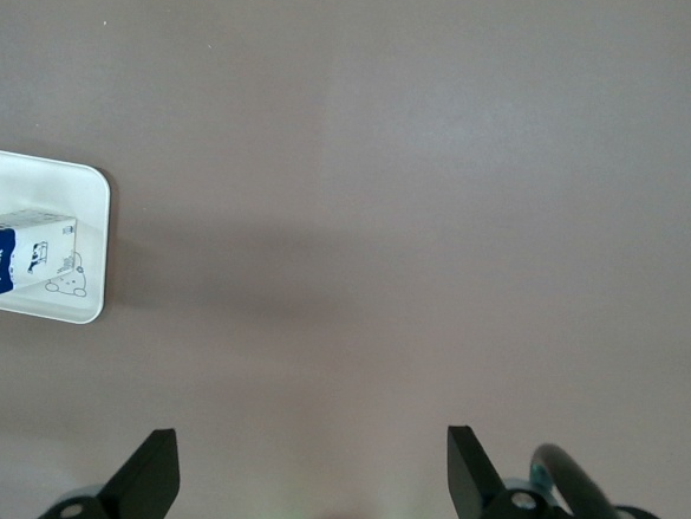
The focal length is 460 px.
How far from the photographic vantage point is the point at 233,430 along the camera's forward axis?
659mm

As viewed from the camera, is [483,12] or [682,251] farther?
[682,251]

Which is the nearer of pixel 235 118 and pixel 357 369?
pixel 235 118

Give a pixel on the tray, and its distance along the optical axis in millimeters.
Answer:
(86,237), 612 millimeters

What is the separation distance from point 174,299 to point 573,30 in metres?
0.603

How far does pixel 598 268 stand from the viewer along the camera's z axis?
58.1 cm

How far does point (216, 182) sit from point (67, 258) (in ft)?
0.742

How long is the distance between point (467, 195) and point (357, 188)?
13.8 centimetres

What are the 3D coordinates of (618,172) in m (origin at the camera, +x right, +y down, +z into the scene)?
(0.334, -0.107, 0.558)

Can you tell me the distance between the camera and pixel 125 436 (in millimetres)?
673

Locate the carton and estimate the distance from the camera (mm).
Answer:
(14, 258), 513 mm

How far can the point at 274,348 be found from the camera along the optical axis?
630mm

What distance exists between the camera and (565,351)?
1.983 ft

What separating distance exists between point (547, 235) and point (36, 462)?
81.9cm

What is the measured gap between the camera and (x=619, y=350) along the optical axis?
1.966 ft

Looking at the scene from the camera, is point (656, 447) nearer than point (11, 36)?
No

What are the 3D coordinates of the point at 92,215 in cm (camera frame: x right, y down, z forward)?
(-33.7, -5.8, 60.6)

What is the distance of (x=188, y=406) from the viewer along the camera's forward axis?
0.656 m

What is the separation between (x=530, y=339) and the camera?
23.80 inches
